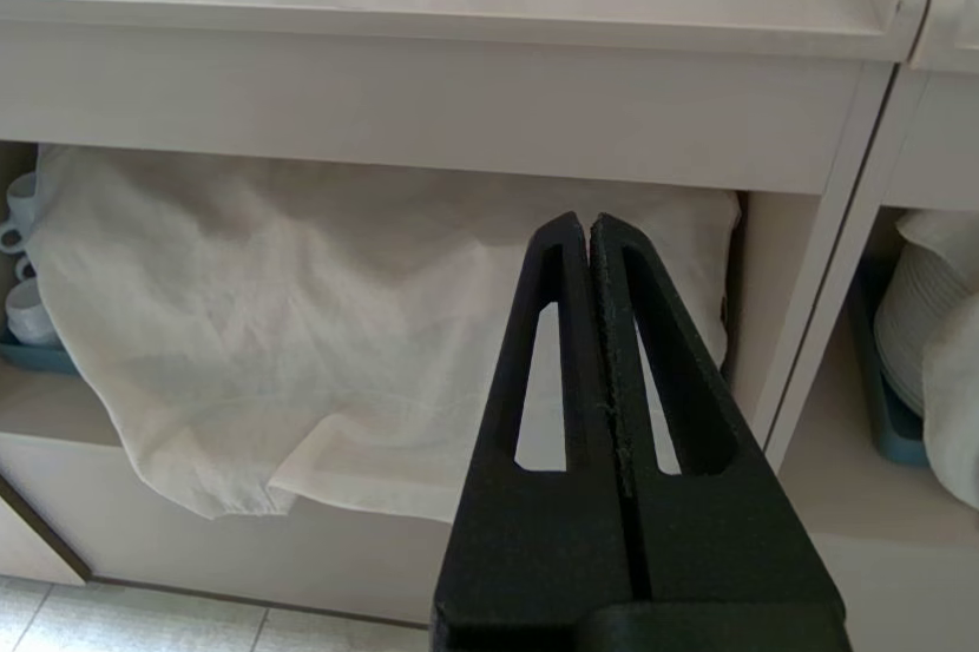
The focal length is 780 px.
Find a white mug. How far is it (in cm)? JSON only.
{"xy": [31, 323], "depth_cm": 83.6}
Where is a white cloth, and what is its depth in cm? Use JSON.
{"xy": [277, 291], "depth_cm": 72.9}
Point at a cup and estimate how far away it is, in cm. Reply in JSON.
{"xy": [10, 235], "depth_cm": 84.5}
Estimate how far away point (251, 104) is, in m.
0.462
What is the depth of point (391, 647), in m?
1.029
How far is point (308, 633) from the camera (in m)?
1.043
